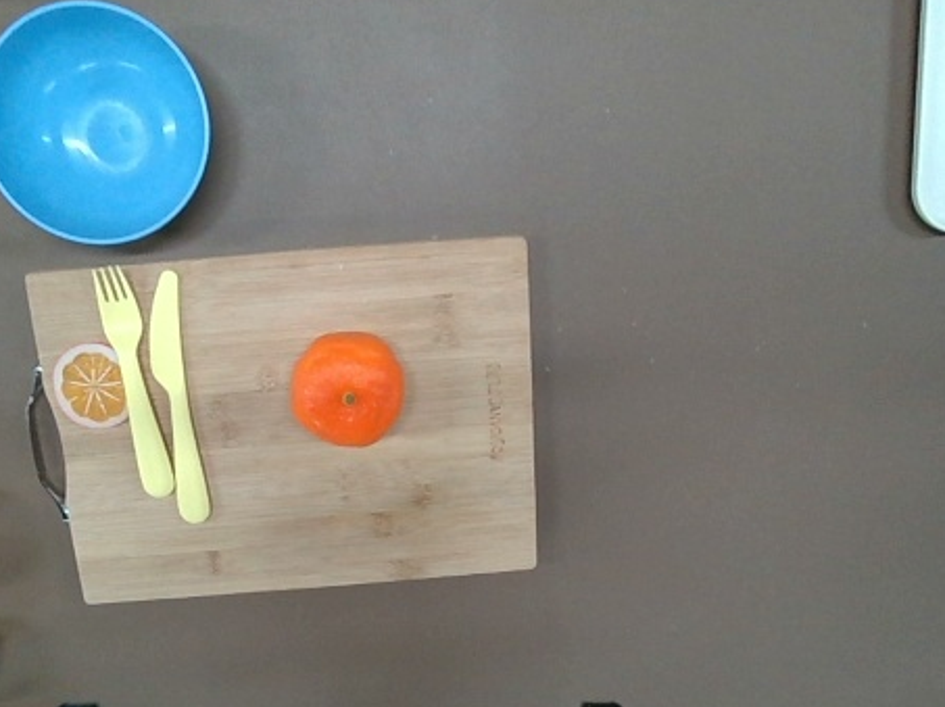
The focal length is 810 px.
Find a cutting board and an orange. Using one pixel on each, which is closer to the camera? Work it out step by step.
Cutting board: pixel (432, 501), depth ≈ 57.5 cm
Orange: pixel (349, 384), depth ≈ 49.2 cm
Comparison: 49.2 < 57.5
Closer to the camera: orange
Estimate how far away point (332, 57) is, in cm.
51.4
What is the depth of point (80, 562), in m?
0.58
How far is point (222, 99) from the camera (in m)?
0.52
